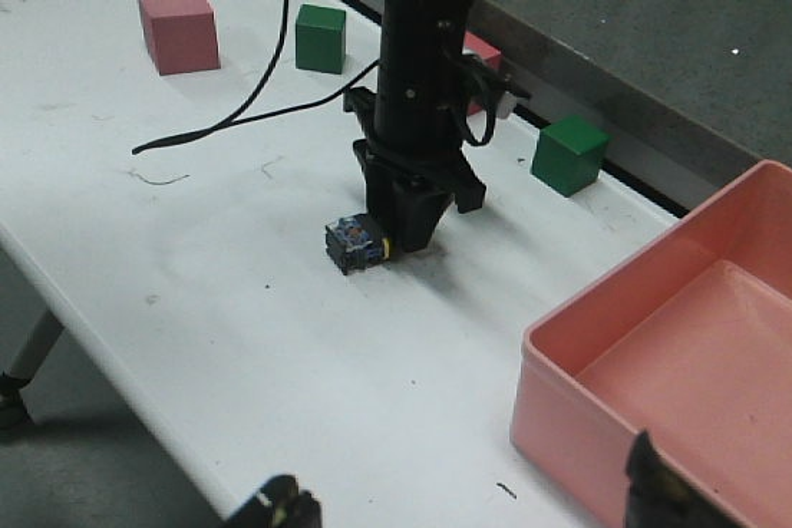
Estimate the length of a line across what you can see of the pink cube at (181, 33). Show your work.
Actual size ≈ 6.5 cm
Edge pixels: (145, 38), (214, 30)
Size in pixels = √((214 − 145)² + (38 − 30)²) = 69 px
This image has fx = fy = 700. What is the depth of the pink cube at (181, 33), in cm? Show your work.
Depth = focal length × actual size ÷ size in pixels = 700 × 6.5 ÷ 69 = 65.9 cm
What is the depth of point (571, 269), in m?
0.603
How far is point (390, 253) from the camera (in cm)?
56.7
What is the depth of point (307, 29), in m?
0.722
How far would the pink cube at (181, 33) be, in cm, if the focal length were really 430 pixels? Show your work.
Depth = focal length × actual size ÷ size in pixels = 430 × 6.5 ÷ 69 = 40.5 cm
